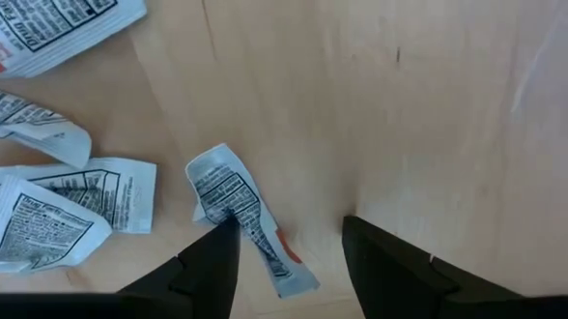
<question>What's the lateral misalignment of the small printed packet at (240, 209) relative to the jaws?</question>
<answer>It comes to 1.8 cm to the left.</answer>
<question>What vertical offset, in the gripper frame, lies between the small printed packet at (240, 209) and the gripper's approach axis?</question>
<answer>I'd say 0.8 cm up.</answer>
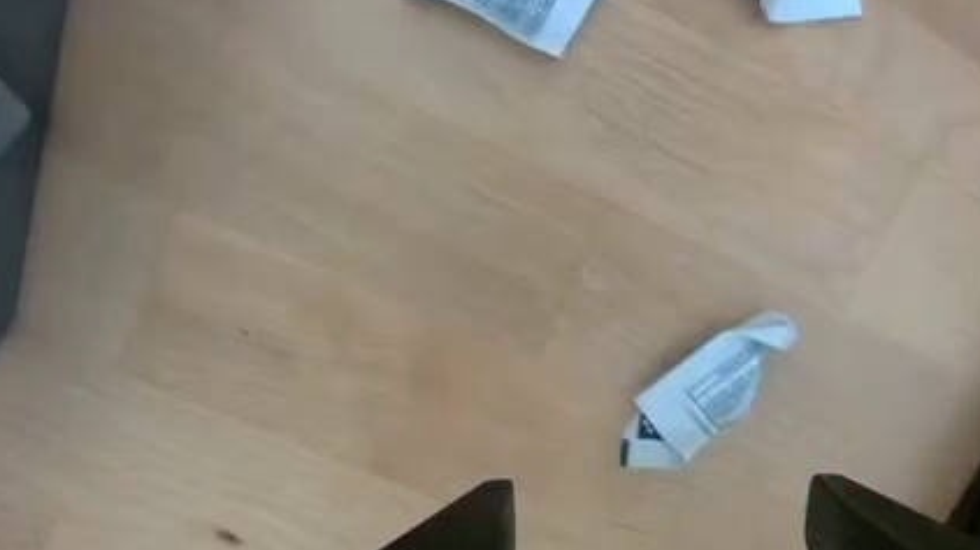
<question>What's the lateral misalignment of the crumpled white packet at (704, 393) relative to the jaws?</question>
<answer>It comes to 2.3 cm to the right.</answer>
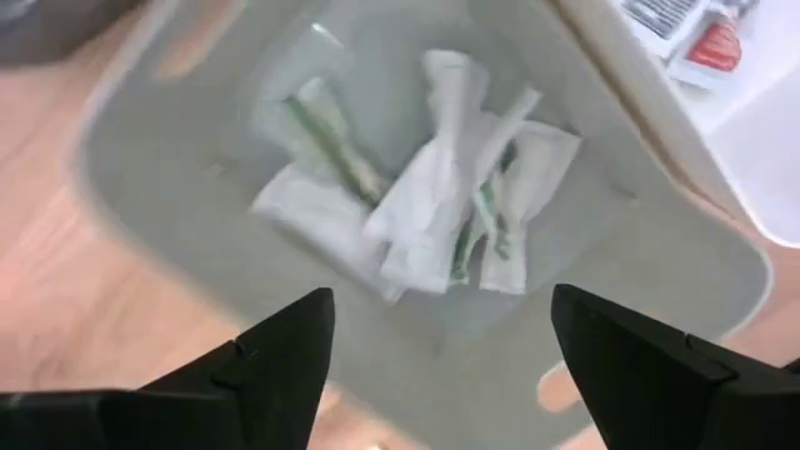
<question>What's the lateral misalignment of the red-marked packet relative to the jaws?</question>
<answer>It comes to 11.8 cm to the right.</answer>
